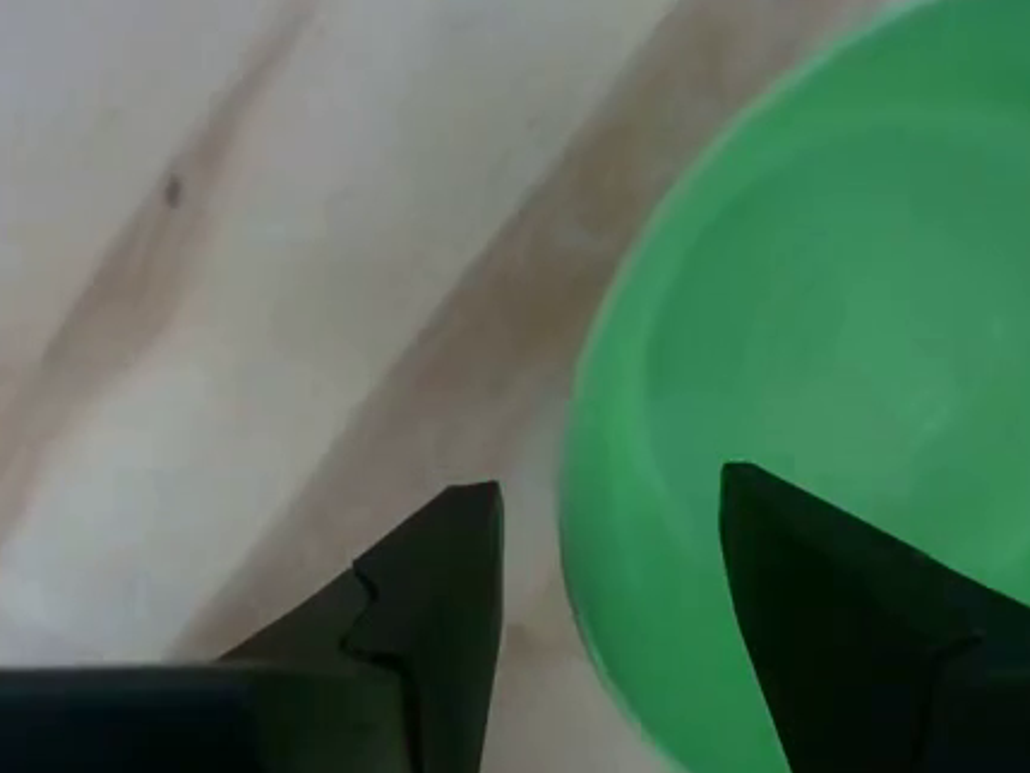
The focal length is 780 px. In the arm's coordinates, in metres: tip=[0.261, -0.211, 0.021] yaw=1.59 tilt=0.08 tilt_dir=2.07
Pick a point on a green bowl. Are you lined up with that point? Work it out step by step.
Green bowl: at (949, 310)
Where the gripper would land: (581, 425)
Offset right in the picture ≈ 0.066 m
Offset up in the picture ≈ 0.017 m
Picture right, in the arm's axes = (cos(yaw), sin(yaw)) = (cos(1.59), sin(1.59)) = (-0.019, 1.000)
Picture up, in the arm's axes = (-sin(yaw), cos(yaw)) = (-1.000, -0.019)
Move = offset right × picture right + offset up × picture up = 0.066 × (-0.019, 1.000) + 0.017 × (-1.000, -0.019) = (-0.018, 0.066) m
Target = tip + move = (0.261, -0.211) + (-0.018, 0.066) = (0.243, -0.145) m
Length of the move = √((-0.018)² + 0.066²) = 0.068 m
Lined up (within 0.02 m)? 0.068 ≥ 0.02, so no
